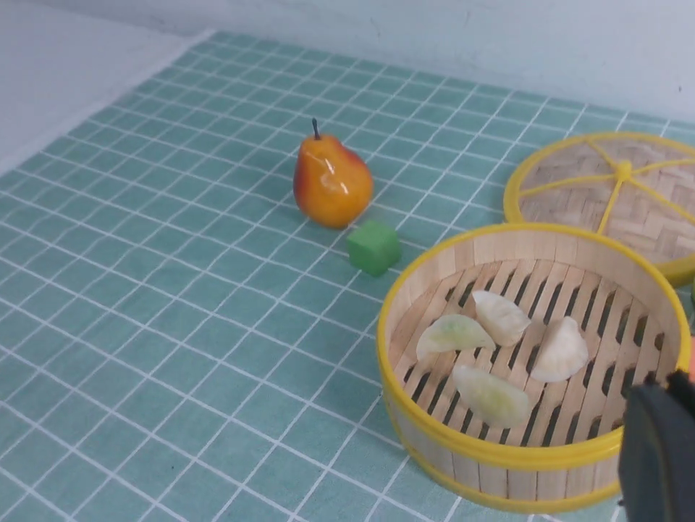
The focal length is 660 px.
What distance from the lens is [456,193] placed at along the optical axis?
2.334 ft

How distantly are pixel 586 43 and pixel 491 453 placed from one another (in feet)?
1.785

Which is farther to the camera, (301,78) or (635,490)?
(301,78)

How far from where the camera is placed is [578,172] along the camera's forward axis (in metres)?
0.647

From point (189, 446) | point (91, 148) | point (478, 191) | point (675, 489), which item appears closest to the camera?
point (675, 489)

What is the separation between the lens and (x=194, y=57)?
1.118 meters

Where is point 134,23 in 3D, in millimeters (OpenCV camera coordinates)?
(-399, -447, 1297)

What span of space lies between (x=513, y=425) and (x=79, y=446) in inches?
13.71

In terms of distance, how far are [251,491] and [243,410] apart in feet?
0.246

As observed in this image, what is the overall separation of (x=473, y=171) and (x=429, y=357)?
294 millimetres

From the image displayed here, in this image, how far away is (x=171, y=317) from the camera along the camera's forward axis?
647mm

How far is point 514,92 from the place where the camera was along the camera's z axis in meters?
0.851

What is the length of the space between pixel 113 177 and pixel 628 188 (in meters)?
0.619

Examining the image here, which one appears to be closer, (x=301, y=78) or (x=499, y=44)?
(x=499, y=44)

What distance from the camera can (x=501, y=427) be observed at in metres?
0.455

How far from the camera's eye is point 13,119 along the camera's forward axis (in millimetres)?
1052

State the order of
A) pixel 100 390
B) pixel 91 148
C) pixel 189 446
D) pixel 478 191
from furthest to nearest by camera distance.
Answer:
pixel 91 148, pixel 478 191, pixel 100 390, pixel 189 446

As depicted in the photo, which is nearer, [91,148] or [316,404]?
[316,404]

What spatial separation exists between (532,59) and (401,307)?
447 mm

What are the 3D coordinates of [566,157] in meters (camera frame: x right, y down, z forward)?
(0.229, -0.108, 0.674)

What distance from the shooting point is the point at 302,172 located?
652mm

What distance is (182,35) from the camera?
3.981 feet

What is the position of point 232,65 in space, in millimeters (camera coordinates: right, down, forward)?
(-179, -307, 1064)
